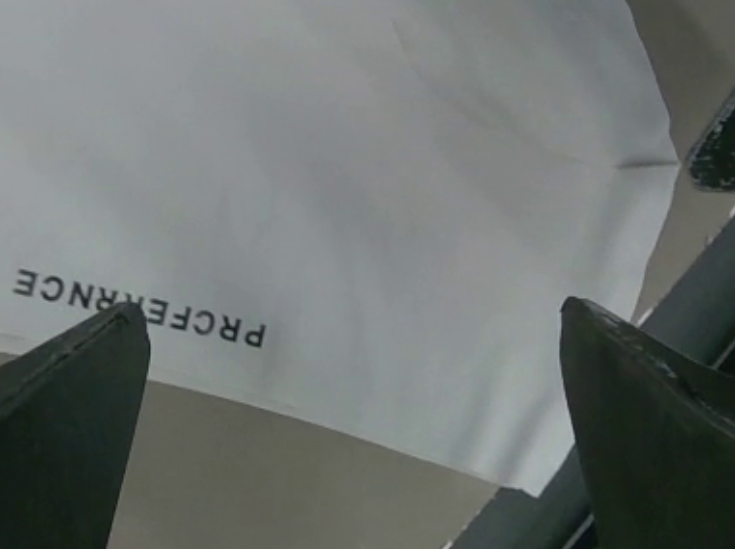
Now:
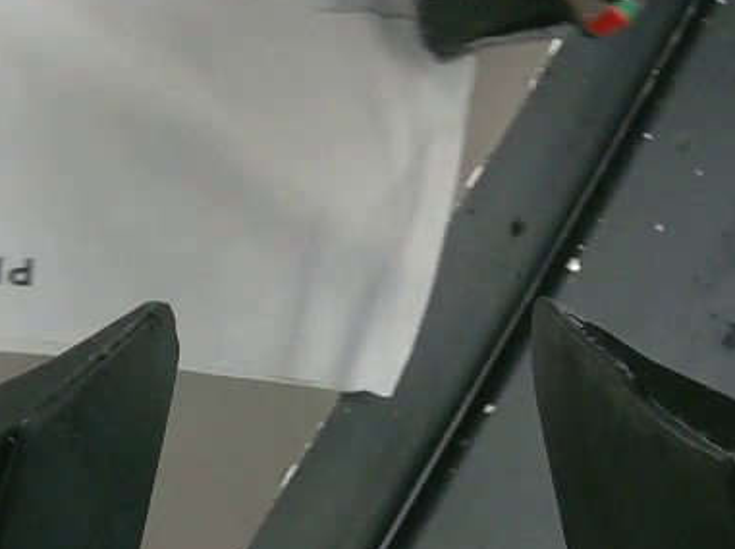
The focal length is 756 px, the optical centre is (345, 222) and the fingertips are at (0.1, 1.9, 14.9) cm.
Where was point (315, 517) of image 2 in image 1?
out of view
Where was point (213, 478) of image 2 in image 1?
[383, 541]
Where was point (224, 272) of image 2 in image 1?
[422, 366]
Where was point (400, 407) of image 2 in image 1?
[539, 505]
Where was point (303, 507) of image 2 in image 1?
out of view
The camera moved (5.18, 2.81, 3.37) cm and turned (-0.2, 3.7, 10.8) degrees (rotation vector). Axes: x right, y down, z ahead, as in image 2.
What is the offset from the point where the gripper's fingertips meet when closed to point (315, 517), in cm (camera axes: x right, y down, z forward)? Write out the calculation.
In image 1: out of view, so can't triangulate
Depth ≈ 22.0 cm
Right of the camera = (x − centre x) × depth ÷ focal length = (315 − 345) × 22.0 ÷ 756 = -0.9 cm
Down from the camera = (y − centre y) × depth ÷ focal length = (517 − 222) × 22.0 ÷ 756 = 8.6 cm
From the fingertips = (right, down, depth) − fingertips = (-0.9, 8.6, 22.0) − (0.1, 1.9, 14.9) = (-1.0, 6.7, 7.1) cm
Between the fingers? no
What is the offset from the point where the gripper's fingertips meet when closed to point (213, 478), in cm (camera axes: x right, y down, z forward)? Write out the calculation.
In image 1: (383, 541)
Lens distortion: small
Without the rotation = (383, 541) rotated by (0.2, -3.7, -10.8) degrees = (393, 529)
Disparity in x = 393 − 213 = 180 px
Pixels from centre = 393 − 345 = 48 px
Depth = (focal length × move right − pixels from centre × move ahead) ÷ disparity = (756 × 5.18 − 48 × 3.37) ÷ 180 = (3916.08 − 161.76) ÷ 180 = 3754.32 ÷ 180 = 20.9 cm
Right of the camera = (x − centre x) × depth ÷ focal length = (213 − 345) × 20.9 ÷ 756 = -3.6 cm
Down from the camera = (y − centre y) × depth ÷ focal length = (478 − 222) × 20.9 ÷ 756 = 7.1 cm
From the fingertips = (right, down, depth) − fingertips = (-3.6, 7.1, 20.9) − (0.1, 1.9, 14.9) = (-3.7, 5.2, 6.0) cm
Between the fingers? no
